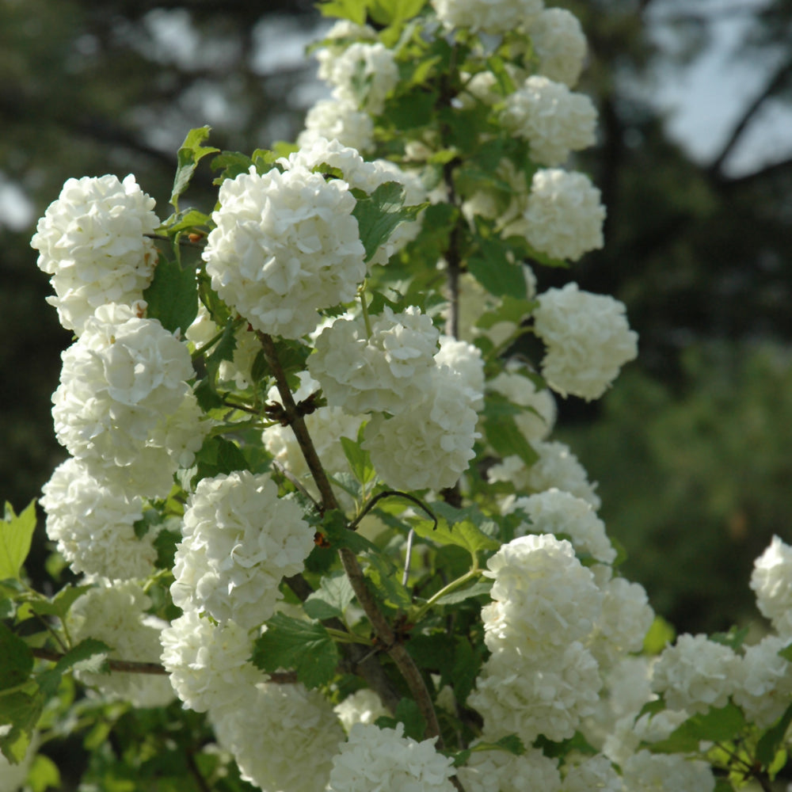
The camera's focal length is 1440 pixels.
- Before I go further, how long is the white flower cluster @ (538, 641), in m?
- 0.094m
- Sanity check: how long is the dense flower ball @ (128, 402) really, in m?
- 0.078m
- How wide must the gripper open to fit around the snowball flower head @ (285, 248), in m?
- 0.066m
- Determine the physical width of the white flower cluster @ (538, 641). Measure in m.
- 0.049m
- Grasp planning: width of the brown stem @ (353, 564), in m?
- 0.006m
